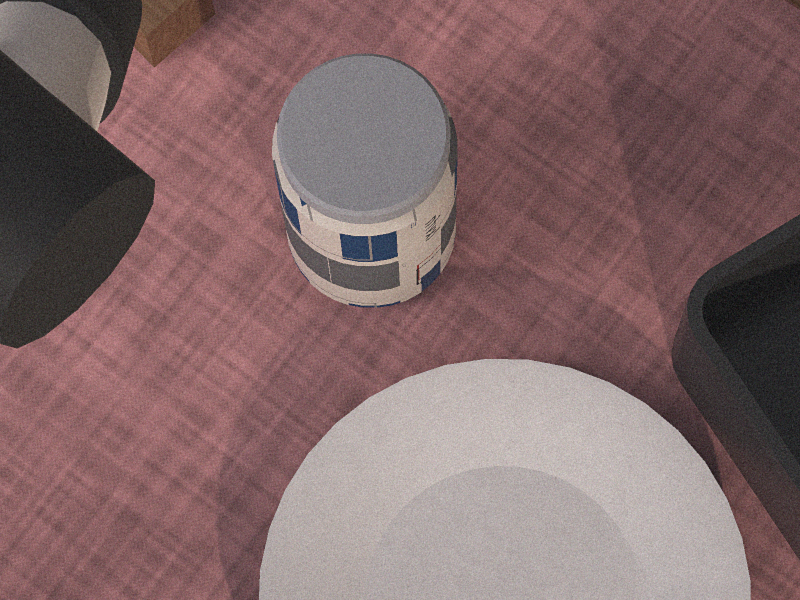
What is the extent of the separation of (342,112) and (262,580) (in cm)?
23.1

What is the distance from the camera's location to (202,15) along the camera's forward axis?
1.27 meters

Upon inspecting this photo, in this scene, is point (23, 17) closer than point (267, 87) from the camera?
Yes

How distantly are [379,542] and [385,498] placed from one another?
0.071 ft

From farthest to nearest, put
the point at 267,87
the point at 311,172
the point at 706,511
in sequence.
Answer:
the point at 267,87 > the point at 706,511 > the point at 311,172

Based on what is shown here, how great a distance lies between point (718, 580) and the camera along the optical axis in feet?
3.88

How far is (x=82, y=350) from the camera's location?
1.24 metres

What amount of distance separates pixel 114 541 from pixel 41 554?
3.6cm

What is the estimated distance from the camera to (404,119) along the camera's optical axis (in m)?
1.12

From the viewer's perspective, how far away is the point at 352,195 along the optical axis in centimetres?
110.7

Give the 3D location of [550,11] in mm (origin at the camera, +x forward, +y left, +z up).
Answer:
(1285, -78, 149)

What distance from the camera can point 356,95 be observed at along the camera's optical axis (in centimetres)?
112.1

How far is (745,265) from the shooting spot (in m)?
1.16

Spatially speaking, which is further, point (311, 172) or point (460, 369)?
point (460, 369)

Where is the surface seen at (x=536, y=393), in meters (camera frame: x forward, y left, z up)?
(1.211, -0.067, -0.046)

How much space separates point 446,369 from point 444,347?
0.088 feet

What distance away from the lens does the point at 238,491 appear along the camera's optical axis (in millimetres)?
1216
